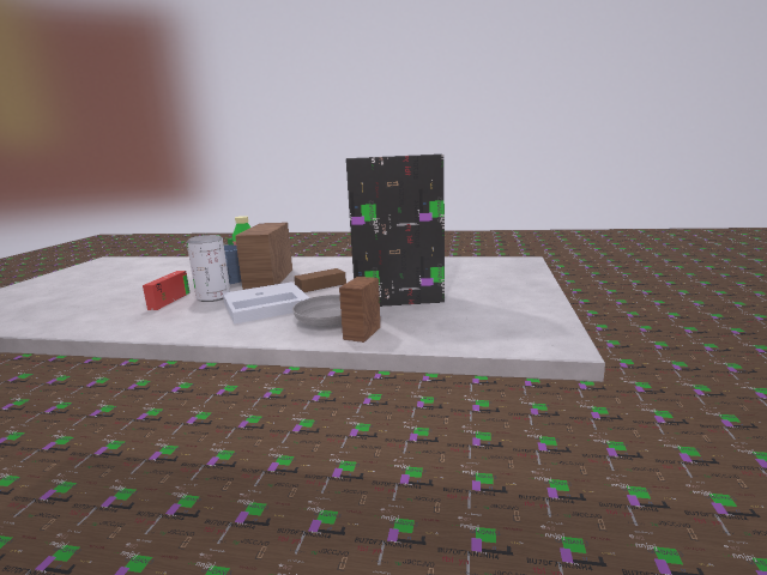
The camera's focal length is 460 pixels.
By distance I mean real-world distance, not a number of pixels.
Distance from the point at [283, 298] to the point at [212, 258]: 15.8 centimetres
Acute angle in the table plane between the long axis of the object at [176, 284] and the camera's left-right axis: 79 degrees
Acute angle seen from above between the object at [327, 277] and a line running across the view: 31 degrees
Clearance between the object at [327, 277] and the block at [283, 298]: 1.2 centimetres
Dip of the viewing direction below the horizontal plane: 17 degrees
